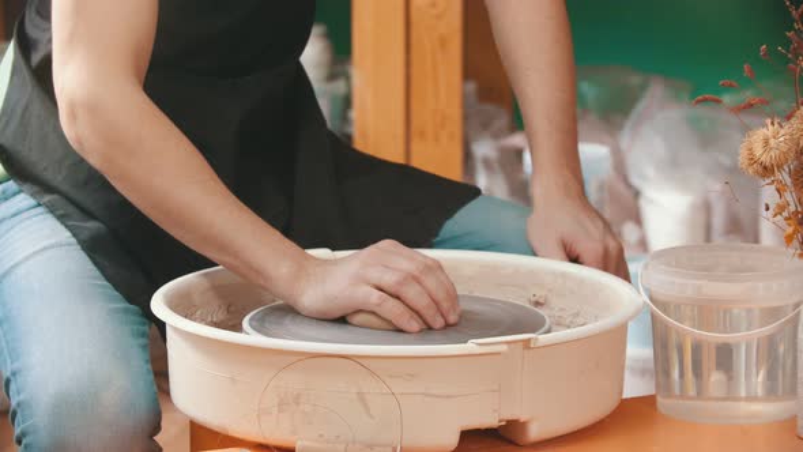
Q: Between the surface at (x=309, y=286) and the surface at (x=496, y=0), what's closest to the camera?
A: surface at (x=309, y=286)
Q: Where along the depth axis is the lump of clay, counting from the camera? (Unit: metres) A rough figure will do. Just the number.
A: 1.6
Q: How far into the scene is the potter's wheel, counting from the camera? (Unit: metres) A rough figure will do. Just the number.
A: 1.6
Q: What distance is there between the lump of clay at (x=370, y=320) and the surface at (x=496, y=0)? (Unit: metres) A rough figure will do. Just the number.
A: 0.7
